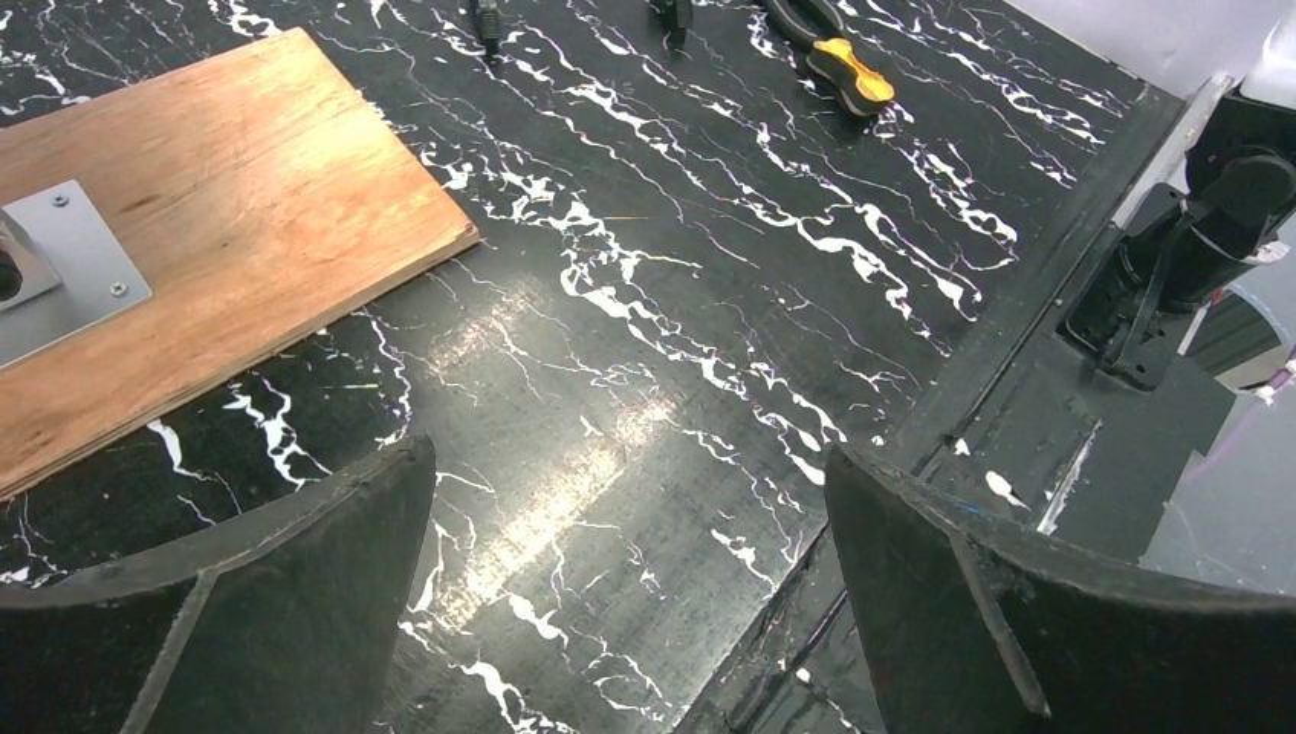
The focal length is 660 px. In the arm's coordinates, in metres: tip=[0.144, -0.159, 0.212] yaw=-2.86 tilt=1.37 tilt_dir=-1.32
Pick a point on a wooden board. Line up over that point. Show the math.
Wooden board: at (277, 213)
Where the gripper would land: (568, 601)
Offset right in the picture ≈ -0.184 m
Offset up in the picture ≈ 0.216 m
Picture right, in the arm's axes = (cos(yaw), sin(yaw)) = (cos(-2.86), sin(-2.86)) = (-0.961, -0.278)
Picture up, in the arm's axes = (-sin(yaw), cos(yaw)) = (0.278, -0.961)
Move = offset right * picture right + offset up * picture up = -0.184 * (-0.961, -0.278) + 0.216 * (0.278, -0.961) = (0.237, -0.156) m
New position = tip + move = (0.144, -0.159) + (0.237, -0.156) = (0.381, -0.315) m
Distance to move = sqrt(0.237^2 + (-0.156)^2) = 0.284 m
Lined up before moving (within 0.02 m)? 0.284 >= 0.02, so no
